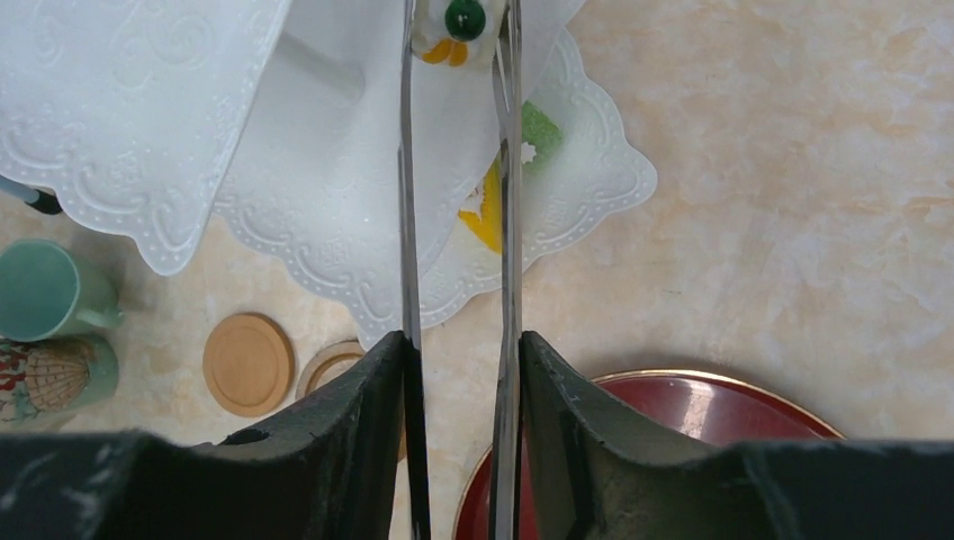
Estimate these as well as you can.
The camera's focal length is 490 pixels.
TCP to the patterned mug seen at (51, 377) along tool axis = 113 millimetres.
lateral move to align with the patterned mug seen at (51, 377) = 352 millimetres to the left.
